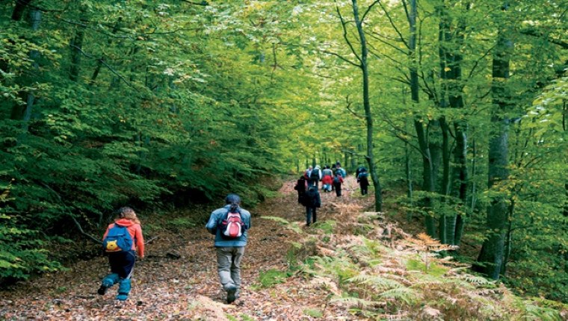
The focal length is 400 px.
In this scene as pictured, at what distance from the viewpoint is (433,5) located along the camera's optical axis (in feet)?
41.5

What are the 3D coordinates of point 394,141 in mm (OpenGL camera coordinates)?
(5005, 865, -17938)

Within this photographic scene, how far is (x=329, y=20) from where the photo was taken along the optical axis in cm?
1239

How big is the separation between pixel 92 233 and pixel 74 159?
3.50m

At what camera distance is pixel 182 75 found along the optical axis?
27.3ft

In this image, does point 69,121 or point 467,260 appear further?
point 467,260

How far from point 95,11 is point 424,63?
9.21 meters

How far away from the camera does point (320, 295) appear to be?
22.1ft

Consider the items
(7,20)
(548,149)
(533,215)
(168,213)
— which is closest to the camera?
(7,20)

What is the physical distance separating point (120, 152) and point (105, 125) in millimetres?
917

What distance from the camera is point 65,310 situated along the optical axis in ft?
22.5

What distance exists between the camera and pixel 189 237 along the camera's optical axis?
14906 mm

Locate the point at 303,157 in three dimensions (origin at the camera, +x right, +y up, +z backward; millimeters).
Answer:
(1723, 228, -34375)

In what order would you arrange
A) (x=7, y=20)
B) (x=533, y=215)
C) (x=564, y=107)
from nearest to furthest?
(x=564, y=107)
(x=7, y=20)
(x=533, y=215)

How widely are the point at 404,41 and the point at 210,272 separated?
992 centimetres

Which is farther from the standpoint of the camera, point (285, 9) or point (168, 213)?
point (168, 213)

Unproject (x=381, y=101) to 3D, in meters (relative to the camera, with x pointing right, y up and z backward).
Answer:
(3.70, 2.25, -14.98)

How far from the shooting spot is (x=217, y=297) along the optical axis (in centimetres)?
743

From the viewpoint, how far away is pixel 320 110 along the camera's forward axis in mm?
16172

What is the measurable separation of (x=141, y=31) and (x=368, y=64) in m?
8.46

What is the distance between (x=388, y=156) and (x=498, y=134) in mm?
6630

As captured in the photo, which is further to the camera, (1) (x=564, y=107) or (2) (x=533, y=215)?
(2) (x=533, y=215)

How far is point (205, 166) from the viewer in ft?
57.5
